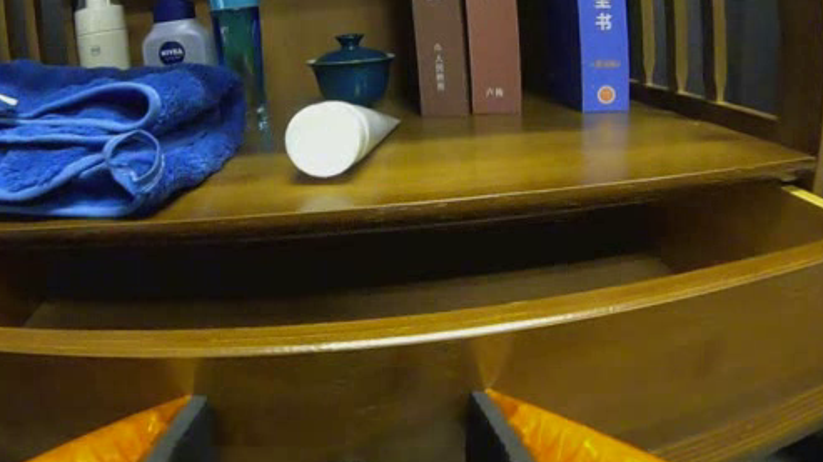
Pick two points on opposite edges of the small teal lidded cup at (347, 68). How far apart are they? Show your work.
Physical size ≈ 6.8 cm
Opposite edges: (309, 62), (392, 75)
Size in the image = √((392 - 309)² + (75 - 62)²) = 84 px
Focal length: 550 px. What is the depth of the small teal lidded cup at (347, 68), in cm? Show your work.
Depth = focal length × physical size / size in the image = 550 × 6.8 / 84 = 44.5 cm
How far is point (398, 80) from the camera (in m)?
0.54
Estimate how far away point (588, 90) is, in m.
0.37
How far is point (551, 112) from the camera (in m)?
0.38
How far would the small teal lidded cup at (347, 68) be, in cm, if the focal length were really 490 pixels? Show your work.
Depth = focal length × physical size / size in the image = 490 × 6.8 / 84 = 39.7 cm
